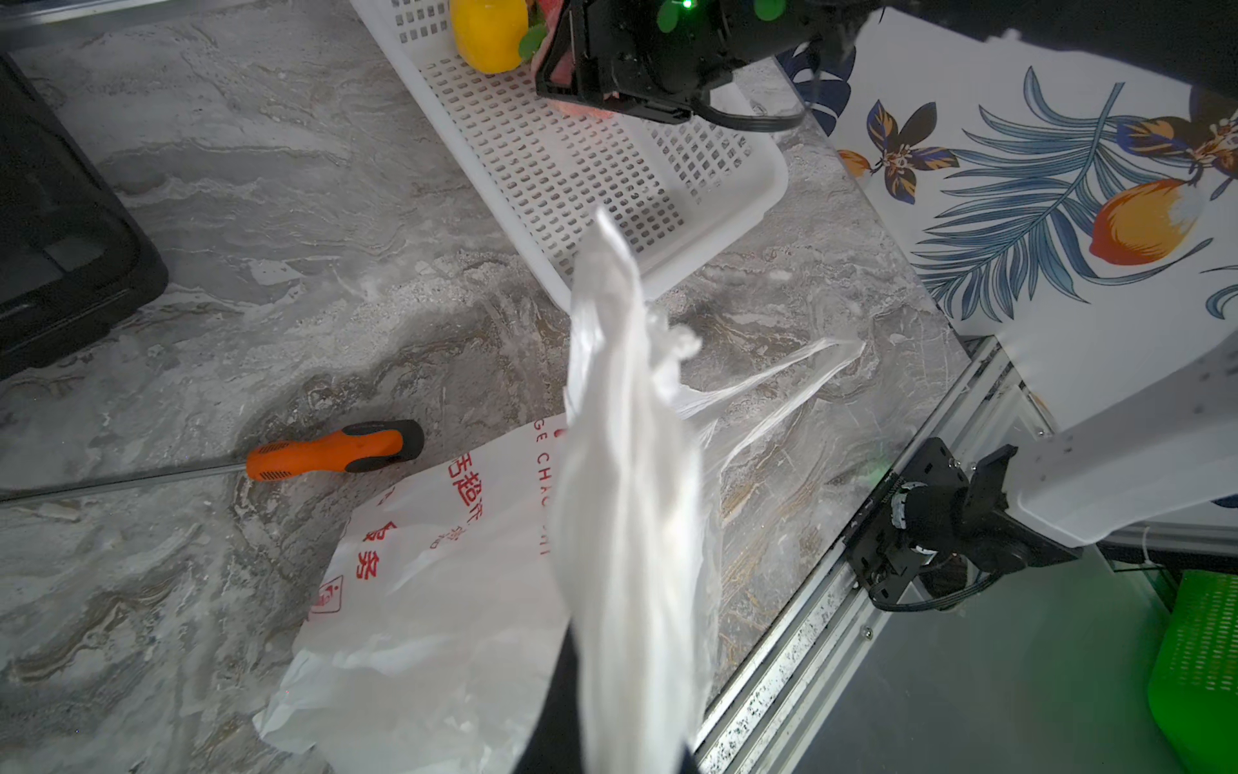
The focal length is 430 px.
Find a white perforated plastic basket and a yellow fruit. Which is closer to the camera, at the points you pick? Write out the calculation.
White perforated plastic basket: at (690, 184), depth ≈ 46.2 cm
Yellow fruit: at (492, 57), depth ≈ 39.4 cm
Comparison: 39.4 < 46.2
Answer: yellow fruit
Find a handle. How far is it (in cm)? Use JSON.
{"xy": [371, 444], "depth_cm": 30.8}
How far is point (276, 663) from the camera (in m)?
0.289
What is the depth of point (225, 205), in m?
0.334
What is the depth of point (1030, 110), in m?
0.483
